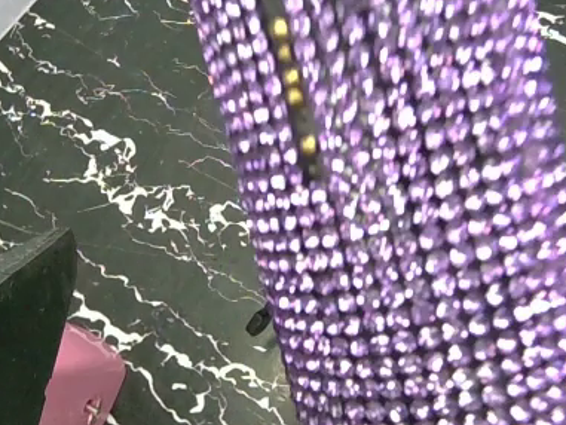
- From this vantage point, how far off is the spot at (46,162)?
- 53.2 cm
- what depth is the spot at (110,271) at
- 49.2 cm
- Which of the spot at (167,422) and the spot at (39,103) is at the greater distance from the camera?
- the spot at (39,103)
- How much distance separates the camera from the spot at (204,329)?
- 46.7 cm
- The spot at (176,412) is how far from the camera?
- 45.0 cm
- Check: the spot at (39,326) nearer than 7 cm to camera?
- no
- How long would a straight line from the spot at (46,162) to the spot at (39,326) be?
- 44.7 cm
